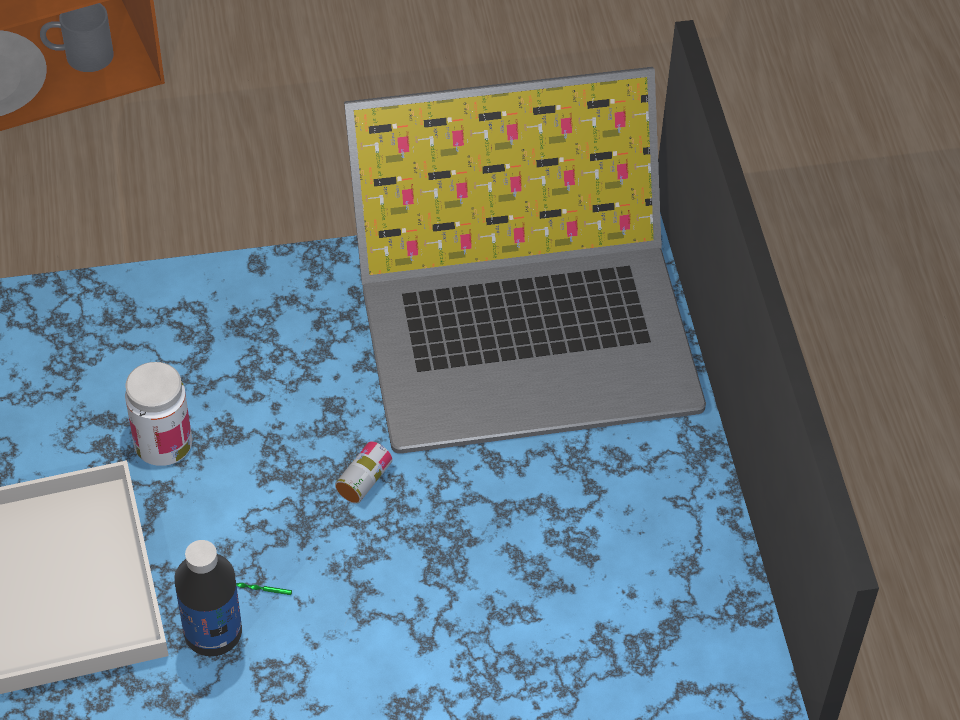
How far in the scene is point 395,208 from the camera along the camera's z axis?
246.4cm

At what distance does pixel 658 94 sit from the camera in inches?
143.19

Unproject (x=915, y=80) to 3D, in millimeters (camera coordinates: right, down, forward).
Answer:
(725, -465, 3667)

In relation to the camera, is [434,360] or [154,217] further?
[154,217]

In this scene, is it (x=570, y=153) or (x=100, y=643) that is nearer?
(x=100, y=643)

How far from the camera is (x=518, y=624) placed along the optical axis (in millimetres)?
2245

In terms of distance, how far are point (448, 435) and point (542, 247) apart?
273 millimetres

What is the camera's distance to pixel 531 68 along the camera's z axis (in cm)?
366.7

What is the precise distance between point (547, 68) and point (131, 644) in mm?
1705

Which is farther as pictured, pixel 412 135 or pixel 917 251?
pixel 917 251

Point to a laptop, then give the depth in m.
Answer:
[517,260], 2.512 m

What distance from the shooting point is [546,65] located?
12.048 ft

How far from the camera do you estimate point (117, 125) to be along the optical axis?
3.573m

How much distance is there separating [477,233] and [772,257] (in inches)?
41.17

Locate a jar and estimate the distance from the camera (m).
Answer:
[158,413], 2.278 m

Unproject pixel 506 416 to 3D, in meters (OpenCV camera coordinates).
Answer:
(0.029, 0.061, 2.387)

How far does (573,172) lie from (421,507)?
43.1 centimetres

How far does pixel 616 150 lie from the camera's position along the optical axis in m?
2.479

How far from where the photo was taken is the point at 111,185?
3.495 metres
